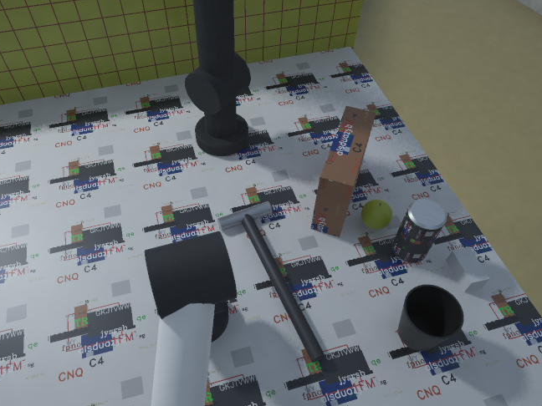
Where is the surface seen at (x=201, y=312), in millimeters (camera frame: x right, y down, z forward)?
(-74, 118, 481)

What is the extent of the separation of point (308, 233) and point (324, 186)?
0.458 ft

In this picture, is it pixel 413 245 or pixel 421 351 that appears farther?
pixel 413 245

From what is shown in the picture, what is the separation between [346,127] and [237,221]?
11.06 inches

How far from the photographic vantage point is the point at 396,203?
0.960 m

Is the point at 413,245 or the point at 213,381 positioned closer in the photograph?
the point at 213,381

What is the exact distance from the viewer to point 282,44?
1.232 m

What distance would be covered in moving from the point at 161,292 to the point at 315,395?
0.383 metres

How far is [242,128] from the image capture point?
1.037 m

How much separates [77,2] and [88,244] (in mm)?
543

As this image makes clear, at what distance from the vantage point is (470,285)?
2.682 feet

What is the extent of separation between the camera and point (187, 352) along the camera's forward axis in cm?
47.7

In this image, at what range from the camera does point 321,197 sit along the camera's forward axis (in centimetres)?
82.7

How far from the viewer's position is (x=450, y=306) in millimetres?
740

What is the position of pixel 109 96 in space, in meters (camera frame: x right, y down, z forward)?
(-0.416, -0.275, 1.146)

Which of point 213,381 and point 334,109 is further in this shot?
point 334,109

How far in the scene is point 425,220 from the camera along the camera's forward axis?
783mm
